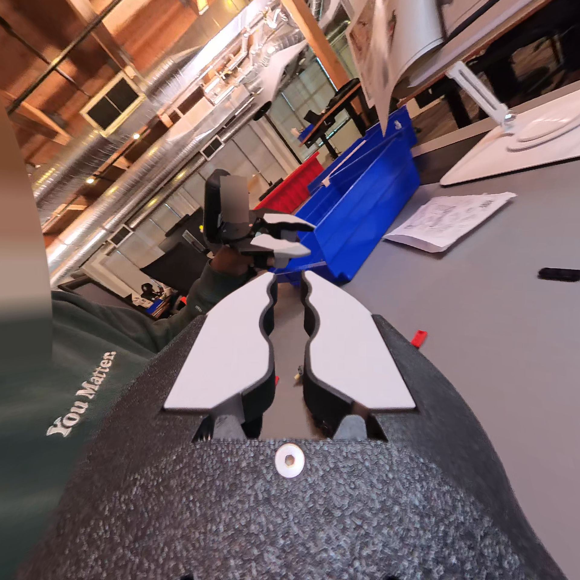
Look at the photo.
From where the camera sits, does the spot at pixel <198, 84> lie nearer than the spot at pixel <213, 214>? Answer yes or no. no
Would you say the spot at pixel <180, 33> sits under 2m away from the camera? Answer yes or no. no
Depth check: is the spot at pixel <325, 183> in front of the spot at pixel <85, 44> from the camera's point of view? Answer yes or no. yes
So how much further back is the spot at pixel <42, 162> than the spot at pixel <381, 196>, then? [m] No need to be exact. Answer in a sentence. The spot at pixel <42, 162> is farther from the camera than the spot at pixel <381, 196> by 3.1m.
